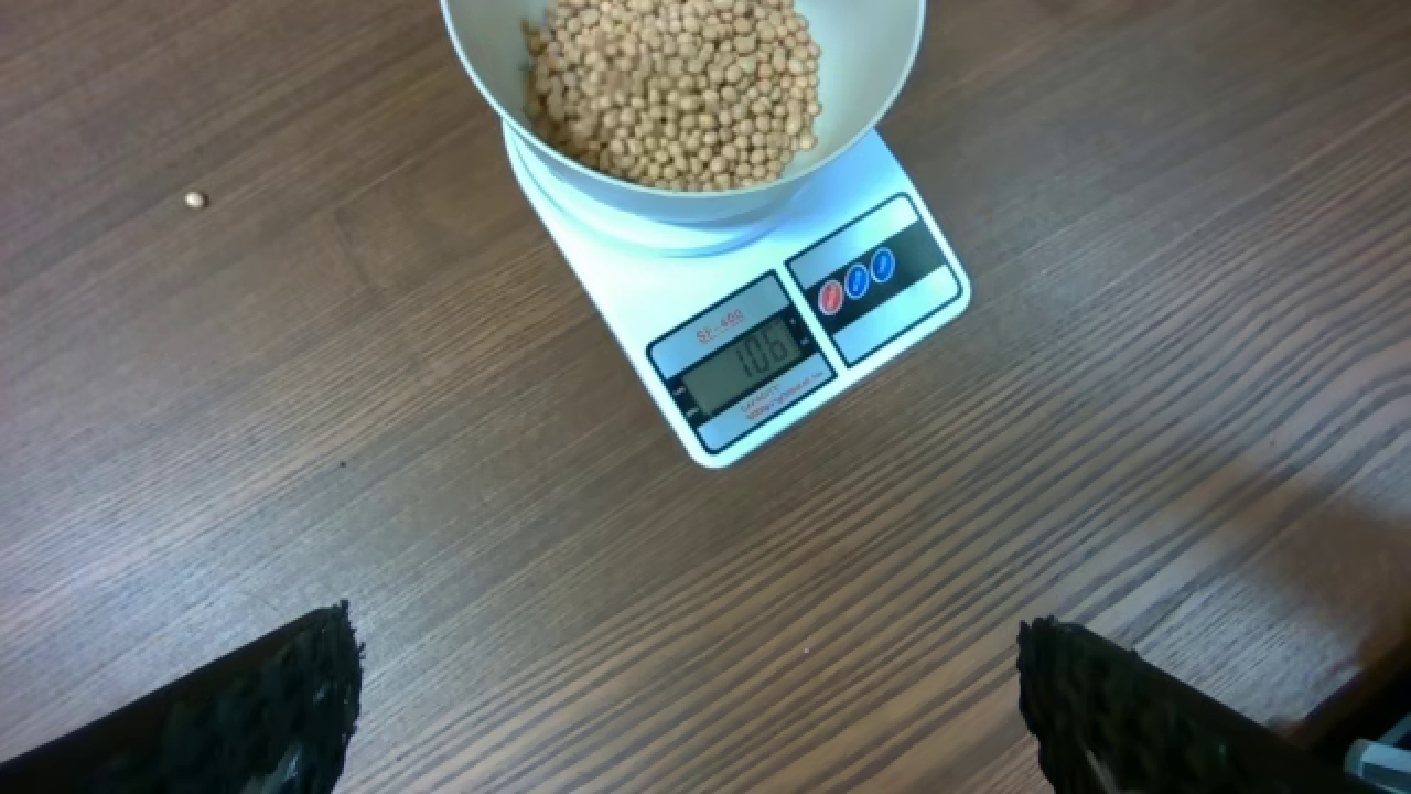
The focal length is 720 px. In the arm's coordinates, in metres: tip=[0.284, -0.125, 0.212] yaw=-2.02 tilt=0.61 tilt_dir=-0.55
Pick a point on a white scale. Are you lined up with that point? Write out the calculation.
White scale: at (761, 307)
Where the gripper would land if lowered vertically: (670, 550)
Gap right in the picture ~ 0.038 m
Gap up in the picture ~ 0.106 m
Picture right, in the arm's axes = (cos(yaw), sin(yaw)) = (cos(-2.02), sin(-2.02)) = (-0.434, -0.901)
Picture up, in the arm's axes = (-sin(yaw), cos(yaw)) = (0.901, -0.434)
Move = gap right * picture right + gap up * picture up = 0.038 * (-0.434, -0.901) + 0.106 * (0.901, -0.434) = (0.079, -0.080) m
Target = tip + move = (0.284, -0.125) + (0.079, -0.080) = (0.363, -0.205) m
Length of the move = sqrt(0.079**2 + (-0.080)**2) = 0.112 m
Lined up (within 0.02 m)? 0.112 >= 0.02, so no
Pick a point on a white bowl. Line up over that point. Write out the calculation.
White bowl: at (865, 31)
Where the gripper would land if lowered vertically: (670, 550)
Gap right in the picture ~ 0.072 m
Gap up in the picture ~ 0.203 m
Picture right, in the arm's axes = (cos(yaw), sin(yaw)) = (cos(-2.02), sin(-2.02)) = (-0.434, -0.901)
Picture up, in the arm's axes = (-sin(yaw), cos(yaw)) = (0.901, -0.434)
Move = gap right * picture right + gap up * picture up = 0.072 * (-0.434, -0.901) + 0.203 * (0.901, -0.434) = (0.152, -0.153) m
Target = tip + move = (0.284, -0.125) + (0.152, -0.153) = (0.436, -0.278) m
Length of the move = sqrt(0.152**2 + (-0.153)**2) = 0.216 m
Lined up to begin with (within 0.02 m)? 0.216 >= 0.02, so no
